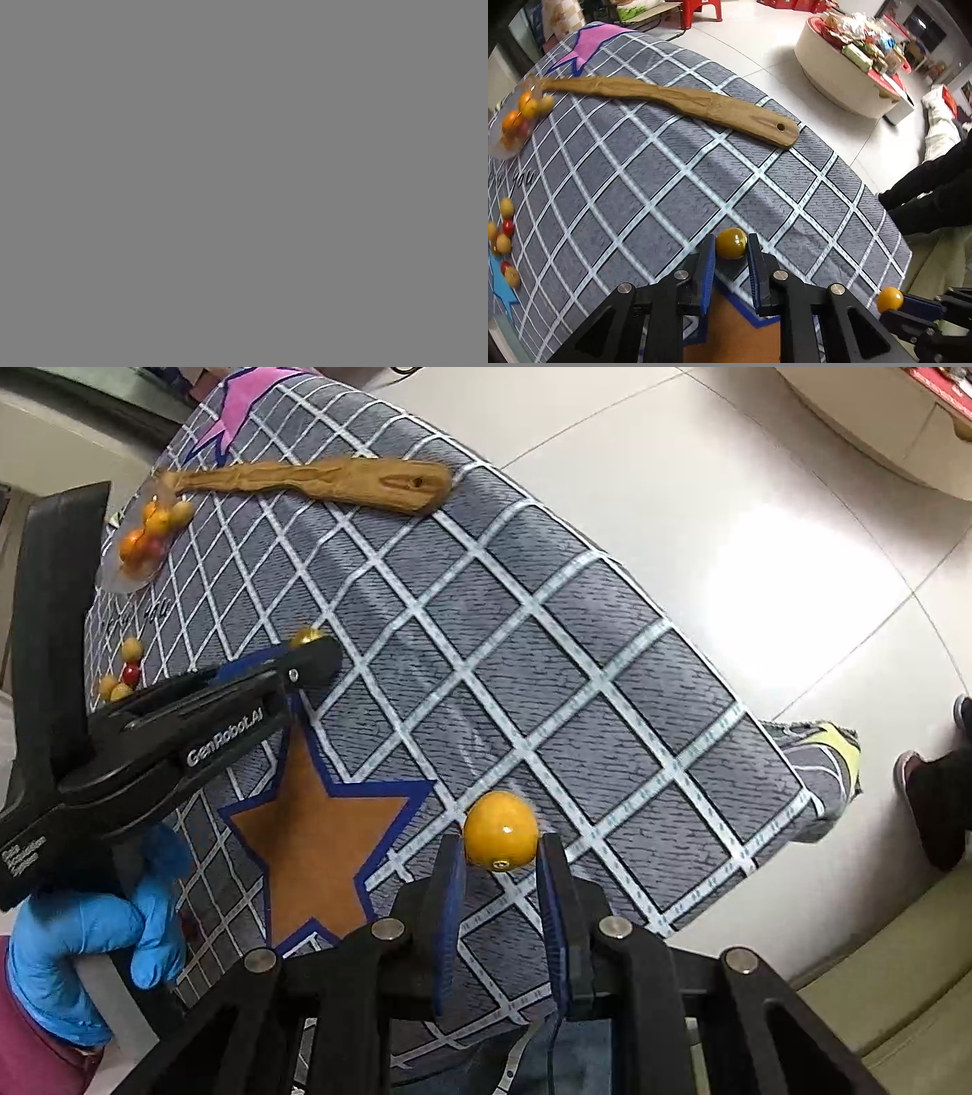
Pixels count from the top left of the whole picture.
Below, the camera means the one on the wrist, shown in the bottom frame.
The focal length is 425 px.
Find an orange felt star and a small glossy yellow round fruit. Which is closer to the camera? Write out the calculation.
Orange felt star: at (316, 830), depth ≈ 20.1 cm
Small glossy yellow round fruit: at (501, 830), depth ≈ 11.7 cm
Depths: 11.7 < 20.1
Closer: small glossy yellow round fruit
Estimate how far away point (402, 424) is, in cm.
20.4
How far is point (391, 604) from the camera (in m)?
0.19
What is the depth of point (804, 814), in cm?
12.6
